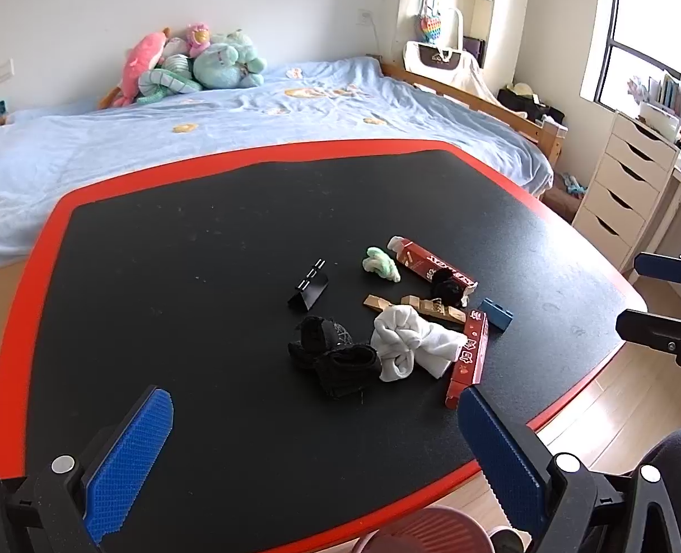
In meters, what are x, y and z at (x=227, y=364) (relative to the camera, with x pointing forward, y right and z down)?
(0.229, -0.080, 0.062)

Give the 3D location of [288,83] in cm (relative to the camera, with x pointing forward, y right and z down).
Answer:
(126.9, -20.4, -80.9)

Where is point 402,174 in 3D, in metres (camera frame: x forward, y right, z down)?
(0.493, 0.094, -0.152)

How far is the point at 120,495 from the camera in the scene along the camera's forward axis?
63mm

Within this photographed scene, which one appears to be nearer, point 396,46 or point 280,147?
point 280,147

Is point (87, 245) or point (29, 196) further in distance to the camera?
point (29, 196)

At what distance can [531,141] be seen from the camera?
3.012ft

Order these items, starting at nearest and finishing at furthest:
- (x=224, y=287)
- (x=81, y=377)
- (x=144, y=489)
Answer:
1. (x=144, y=489)
2. (x=81, y=377)
3. (x=224, y=287)

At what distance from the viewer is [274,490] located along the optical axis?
0.551 ft

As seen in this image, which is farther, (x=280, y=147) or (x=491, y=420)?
(x=280, y=147)

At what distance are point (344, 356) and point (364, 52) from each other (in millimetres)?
1802

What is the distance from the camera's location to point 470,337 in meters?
0.253

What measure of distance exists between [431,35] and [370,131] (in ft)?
3.472

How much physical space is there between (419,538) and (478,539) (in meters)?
0.170

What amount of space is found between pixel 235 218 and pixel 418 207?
222 mm

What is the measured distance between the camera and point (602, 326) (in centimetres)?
29.6

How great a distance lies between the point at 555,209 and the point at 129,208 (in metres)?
1.887

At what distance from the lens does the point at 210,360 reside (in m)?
0.229

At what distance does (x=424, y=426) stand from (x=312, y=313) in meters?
0.124

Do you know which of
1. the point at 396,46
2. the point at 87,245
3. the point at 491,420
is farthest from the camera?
the point at 396,46

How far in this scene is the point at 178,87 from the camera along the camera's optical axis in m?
1.046

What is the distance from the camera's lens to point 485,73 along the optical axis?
1.687 m

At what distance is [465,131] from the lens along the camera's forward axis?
960 mm
